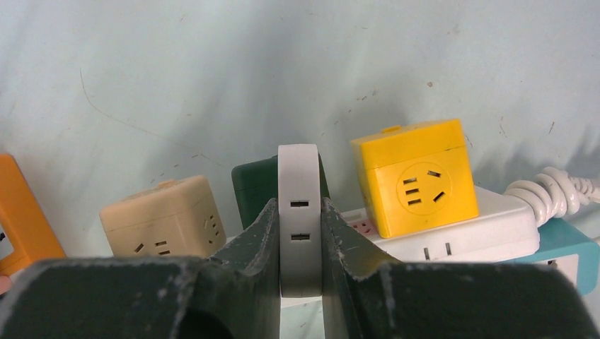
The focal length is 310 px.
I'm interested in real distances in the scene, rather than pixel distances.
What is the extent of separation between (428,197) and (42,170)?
33.4 centimetres

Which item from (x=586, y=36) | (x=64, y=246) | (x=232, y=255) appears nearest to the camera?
(x=232, y=255)

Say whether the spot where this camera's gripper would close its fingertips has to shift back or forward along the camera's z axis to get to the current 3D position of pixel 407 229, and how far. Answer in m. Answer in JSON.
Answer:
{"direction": "forward", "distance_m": 0.024}

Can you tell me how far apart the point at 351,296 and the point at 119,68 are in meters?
0.304

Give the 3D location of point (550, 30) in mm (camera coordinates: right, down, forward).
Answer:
(206, -116, 250)

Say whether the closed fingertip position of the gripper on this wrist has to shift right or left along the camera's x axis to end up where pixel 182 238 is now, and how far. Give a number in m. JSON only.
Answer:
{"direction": "left", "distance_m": 0.070}

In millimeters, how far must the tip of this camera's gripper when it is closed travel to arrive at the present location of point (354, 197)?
121

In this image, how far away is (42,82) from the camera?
28.4 centimetres

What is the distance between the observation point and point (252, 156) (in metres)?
0.268

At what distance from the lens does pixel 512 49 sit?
252 mm

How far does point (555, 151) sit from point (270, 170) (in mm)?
237

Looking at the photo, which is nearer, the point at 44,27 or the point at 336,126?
the point at 336,126

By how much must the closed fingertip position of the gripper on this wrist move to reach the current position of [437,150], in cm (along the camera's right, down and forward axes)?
(7.5, -2.8, 1.7)

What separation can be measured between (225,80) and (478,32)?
221 mm

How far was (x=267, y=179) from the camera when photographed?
18.4cm

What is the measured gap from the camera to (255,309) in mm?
72

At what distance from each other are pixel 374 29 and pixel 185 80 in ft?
0.569

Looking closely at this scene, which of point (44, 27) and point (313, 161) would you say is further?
point (44, 27)

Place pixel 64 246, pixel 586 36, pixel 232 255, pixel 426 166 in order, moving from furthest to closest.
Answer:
pixel 64 246
pixel 586 36
pixel 426 166
pixel 232 255

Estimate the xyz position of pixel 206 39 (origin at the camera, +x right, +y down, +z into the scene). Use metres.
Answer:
(-0.086, -0.118, 0.272)

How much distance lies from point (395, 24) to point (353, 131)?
0.099 metres

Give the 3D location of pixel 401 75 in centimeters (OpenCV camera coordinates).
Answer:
(8.5, -8.2, 25.9)

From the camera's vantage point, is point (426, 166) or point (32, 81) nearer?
point (426, 166)

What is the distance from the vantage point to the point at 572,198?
0.216m

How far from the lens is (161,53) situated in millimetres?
275

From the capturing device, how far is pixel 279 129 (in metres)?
0.267

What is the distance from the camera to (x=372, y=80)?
0.261m
